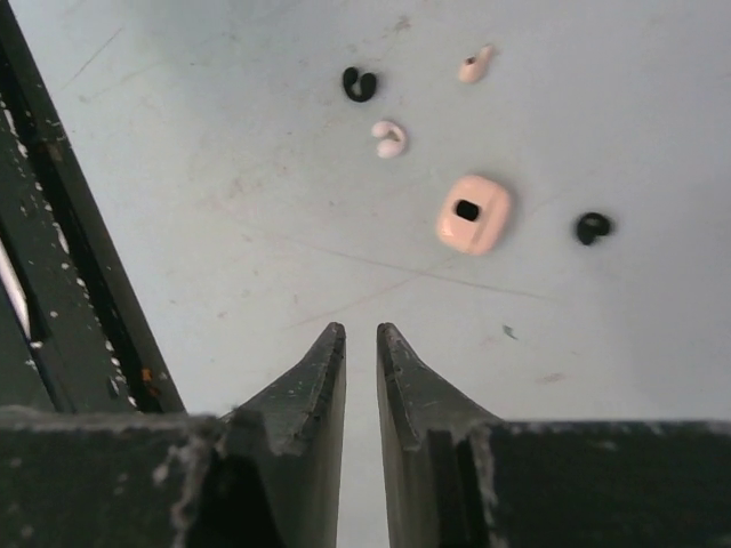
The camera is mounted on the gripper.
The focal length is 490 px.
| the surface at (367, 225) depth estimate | 37 centimetres |
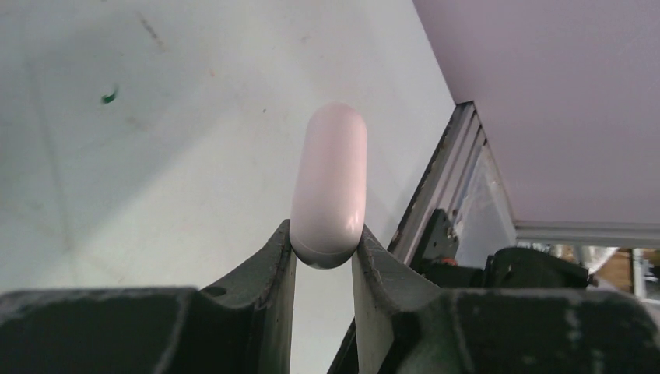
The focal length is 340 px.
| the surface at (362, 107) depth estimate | 33 centimetres |
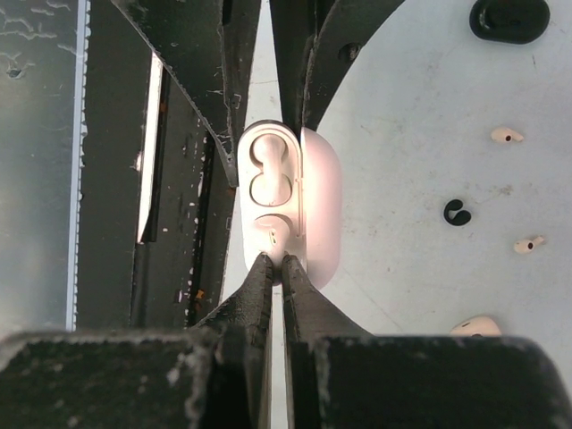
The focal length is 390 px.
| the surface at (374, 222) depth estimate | 39 centimetres |
